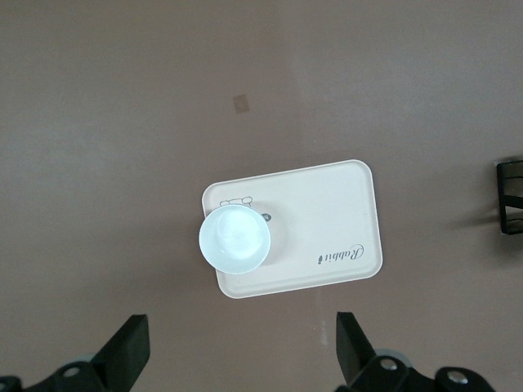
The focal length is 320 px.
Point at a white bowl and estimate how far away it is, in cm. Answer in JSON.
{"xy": [234, 236], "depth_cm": 56.8}
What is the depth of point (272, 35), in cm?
53.8
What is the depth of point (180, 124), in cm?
55.9
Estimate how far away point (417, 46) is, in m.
0.536
